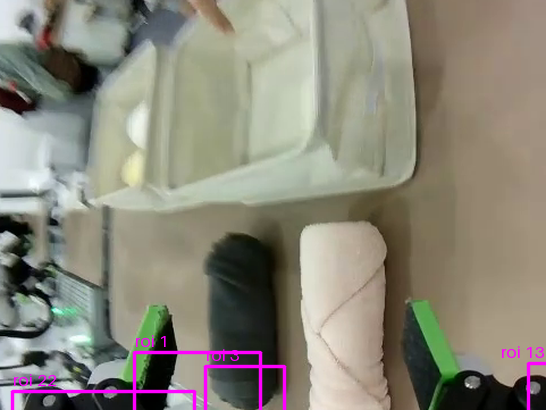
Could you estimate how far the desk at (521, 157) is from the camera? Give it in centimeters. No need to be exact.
28
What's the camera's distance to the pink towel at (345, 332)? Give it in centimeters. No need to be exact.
33
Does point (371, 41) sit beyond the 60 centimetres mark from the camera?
no
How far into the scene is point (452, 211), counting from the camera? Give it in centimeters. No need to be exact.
33
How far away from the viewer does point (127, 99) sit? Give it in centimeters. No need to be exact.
76
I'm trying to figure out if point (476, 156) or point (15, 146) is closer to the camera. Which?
point (476, 156)
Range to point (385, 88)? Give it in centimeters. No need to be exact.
35
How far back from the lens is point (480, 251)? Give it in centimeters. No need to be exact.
30
